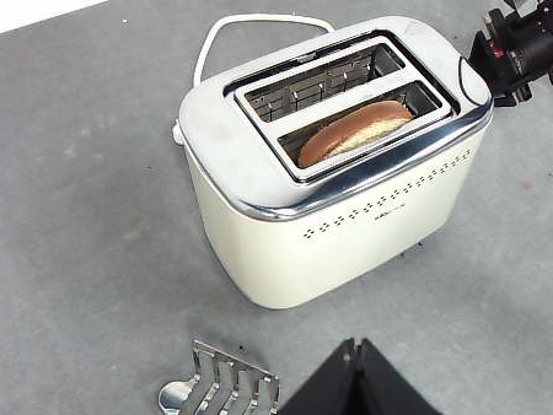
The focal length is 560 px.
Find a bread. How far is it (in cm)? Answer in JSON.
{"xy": [375, 120], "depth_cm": 42.7}
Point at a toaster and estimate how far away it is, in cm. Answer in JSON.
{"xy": [293, 231], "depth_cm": 40.8}
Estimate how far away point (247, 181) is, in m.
0.398
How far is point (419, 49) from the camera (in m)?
0.489
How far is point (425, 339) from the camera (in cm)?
54.5
